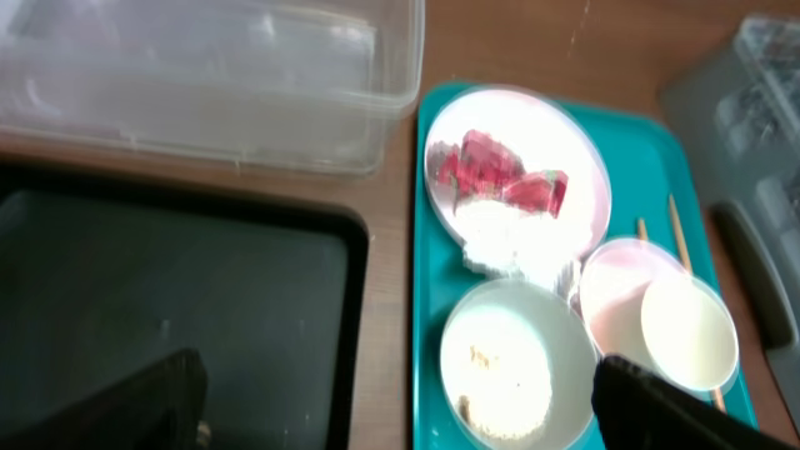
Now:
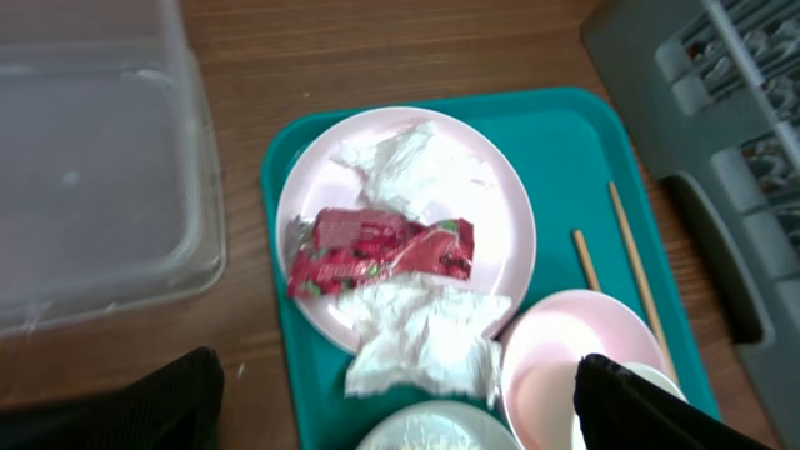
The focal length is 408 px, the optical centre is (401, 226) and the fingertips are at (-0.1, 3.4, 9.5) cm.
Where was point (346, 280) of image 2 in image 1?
[472, 187]
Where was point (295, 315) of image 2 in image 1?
[425, 207]
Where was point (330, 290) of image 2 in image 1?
[462, 187]
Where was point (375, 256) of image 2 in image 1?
[493, 180]
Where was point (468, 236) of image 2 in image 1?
[561, 190]
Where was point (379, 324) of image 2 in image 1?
[490, 225]
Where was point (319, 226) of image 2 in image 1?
[468, 138]
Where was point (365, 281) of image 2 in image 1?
[484, 193]
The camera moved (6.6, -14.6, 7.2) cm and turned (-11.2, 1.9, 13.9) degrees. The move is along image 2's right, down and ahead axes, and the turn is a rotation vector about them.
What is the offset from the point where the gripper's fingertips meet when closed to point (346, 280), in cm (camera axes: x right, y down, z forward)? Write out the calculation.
Match in image 1: (472, 187)
Lens distortion: small
Corrected for the turn = (472, 187) rotated by (11.2, -1.9, -13.9) degrees = (439, 90)
Parallax in y = 90 - 280 = -190 px
Pixels from centre = 90 - 226 = -136 px
Depth = (focal length · move down - pixels from centre · move ahead) / parallax = (408 · (-14.6) - (-136) · 7.2) / (-190) = (-5956.8 - (-979.2)) / (-190) = -4977.6 / (-190) = 26.2 cm
Right of the camera = (x - centre x) · depth / focal length = (346 - 401) · 26.2 / 408 = -3.5 cm
Down from the camera = (y - centre y) · depth / focal length = (280 - 226) · 26.2 / 408 = 3.5 cm
Offset = (right, down, depth) - fingertips = (-3.5, 3.5, 26.2) - (-0.1, 3.4, 9.5) = (-3.4, 0.1, 16.7) cm
If I closed now, would that point be between the fingertips? no
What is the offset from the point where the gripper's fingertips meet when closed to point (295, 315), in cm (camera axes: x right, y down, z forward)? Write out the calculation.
Match in image 1: (425, 207)
Lens distortion: small
Corrected for the turn = (425, 207) rotated by (11.2, -1.9, -13.9) degrees = (397, 122)
Parallax in y = 122 - 315 = -193 px
Pixels from centre = 122 - 226 = -104 px
Depth = (focal length · move down - pixels from centre · move ahead) / parallax = (408 · (-14.6) - (-104) · 7.2) / (-193) = (-5956.8 - (-748.8)) / (-193) = -5208 / (-193) = 27.0 cm
Right of the camera = (x - centre x) · depth / focal length = (295 - 401) · 27.0 / 408 = -7.0 cm
Down from the camera = (y - centre y) · depth / focal length = (315 - 226) · 27.0 / 408 = 5.9 cm
Offset = (right, down, depth) - fingertips = (-7.0, 5.9, 27.0) - (-0.1, 3.4, 9.5) = (-6.9, 2.5, 17.5) cm
If I closed now, would that point be between the fingertips? no
